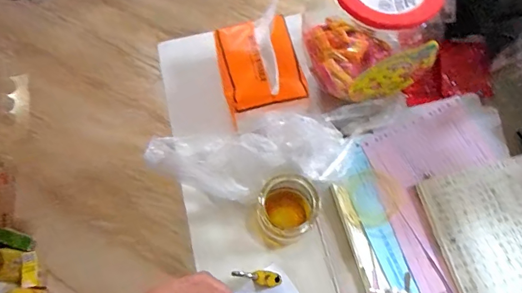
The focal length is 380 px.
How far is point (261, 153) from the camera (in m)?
0.383
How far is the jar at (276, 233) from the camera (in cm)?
39.2
